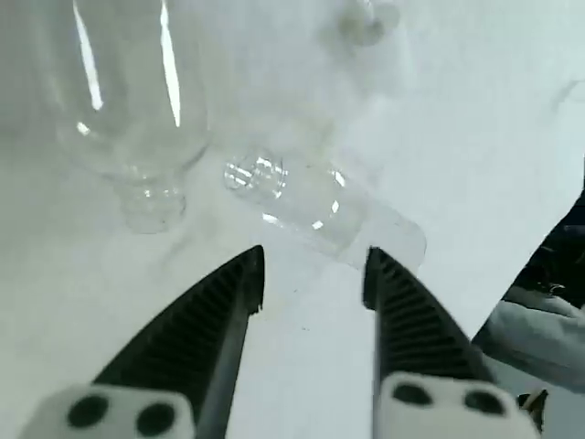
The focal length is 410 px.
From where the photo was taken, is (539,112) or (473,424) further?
(539,112)

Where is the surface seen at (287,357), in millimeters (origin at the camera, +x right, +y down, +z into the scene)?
(-8, 77, 231)

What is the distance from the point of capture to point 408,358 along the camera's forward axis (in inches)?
3.57

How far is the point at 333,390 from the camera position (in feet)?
0.909

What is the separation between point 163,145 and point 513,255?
39.9 centimetres

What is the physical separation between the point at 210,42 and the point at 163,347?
0.342 feet

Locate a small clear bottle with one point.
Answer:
(320,206)

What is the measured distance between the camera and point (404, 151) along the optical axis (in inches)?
9.49

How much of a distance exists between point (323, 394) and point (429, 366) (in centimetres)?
19.9

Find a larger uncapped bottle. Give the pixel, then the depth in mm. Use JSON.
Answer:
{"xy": [129, 101], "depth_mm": 132}

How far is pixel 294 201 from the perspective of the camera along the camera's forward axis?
195 mm

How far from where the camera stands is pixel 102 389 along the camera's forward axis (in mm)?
77

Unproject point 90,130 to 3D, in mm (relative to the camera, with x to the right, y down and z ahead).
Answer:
(-65, -28, 128)

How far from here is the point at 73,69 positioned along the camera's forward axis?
119 mm

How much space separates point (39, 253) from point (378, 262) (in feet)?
0.350

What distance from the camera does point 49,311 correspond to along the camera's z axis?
0.452ft

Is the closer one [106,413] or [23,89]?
[106,413]

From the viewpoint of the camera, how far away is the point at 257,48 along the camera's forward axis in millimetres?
157

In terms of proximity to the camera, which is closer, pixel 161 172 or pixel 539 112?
pixel 161 172
